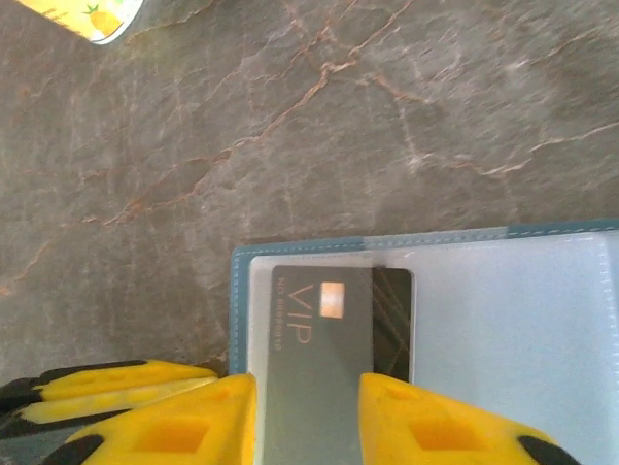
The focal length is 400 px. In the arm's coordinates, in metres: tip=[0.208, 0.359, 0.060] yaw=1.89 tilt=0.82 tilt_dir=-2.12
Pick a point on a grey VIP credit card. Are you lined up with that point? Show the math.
Grey VIP credit card: pixel (320, 338)
Spot straight below the gripper: (369, 372)
Gap right in the picture ≈ -0.017 m
Gap up in the picture ≈ 0.009 m
Picture right, in the arm's axes = (cos(yaw), sin(yaw)) = (cos(1.89), sin(1.89)) = (-0.314, 0.949)
Picture up, in the arm's axes = (-sin(yaw), cos(yaw)) = (-0.949, -0.314)
Move = gap right · picture right + gap up · picture up = -0.017 · (-0.314, 0.949) + 0.009 · (-0.949, -0.314) = (-0.003, -0.019) m
New position = tip + move = (0.208, 0.359) + (-0.003, -0.019) = (0.205, 0.340) m
Distance to move = √((-0.003)² + (-0.019)²) = 0.019 m
Lined up (within 0.02 m)? 0.019 < 0.02, so yes
